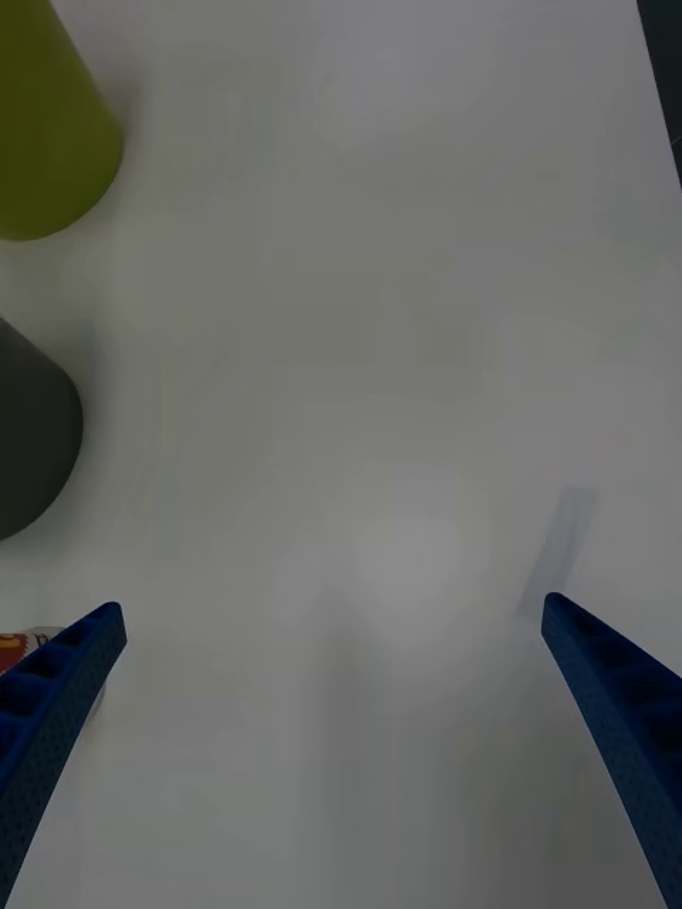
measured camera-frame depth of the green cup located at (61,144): 42.3 centimetres
